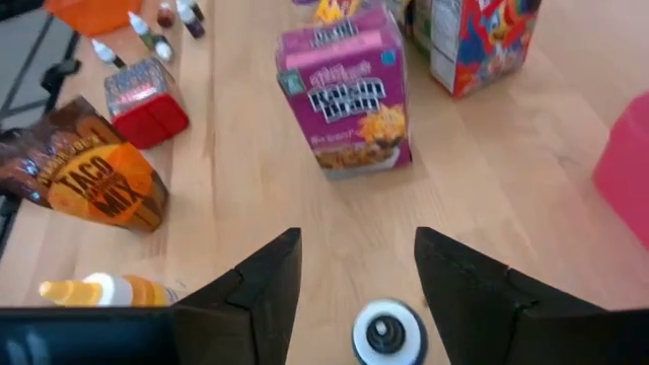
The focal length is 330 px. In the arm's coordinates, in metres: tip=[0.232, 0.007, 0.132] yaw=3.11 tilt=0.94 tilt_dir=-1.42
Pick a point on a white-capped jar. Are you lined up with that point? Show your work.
White-capped jar: at (385, 332)
Going straight down, the gripper lands at: (391, 313)
Gap right in the picture ≈ -0.005 m
Gap up in the picture ≈ -0.011 m
Picture right, in the arm's axes = (cos(yaw), sin(yaw)) = (cos(3.11), sin(3.11)) = (-1.000, 0.032)
Picture up, in the arm's axes = (-sin(yaw), cos(yaw)) = (-0.032, -1.000)
Move = gap right × picture right + gap up × picture up = -0.005 × (-1.000, 0.032) + (-0.011) × (-0.032, -1.000) = (0.005, 0.011) m
Target = tip + move = (0.232, 0.007) + (0.005, 0.011) = (0.237, 0.018) m
Length of the move = √(0.005² + 0.011²) = 0.012 m
Lined up (within 0.02 m)? 0.012 < 0.02, so yes
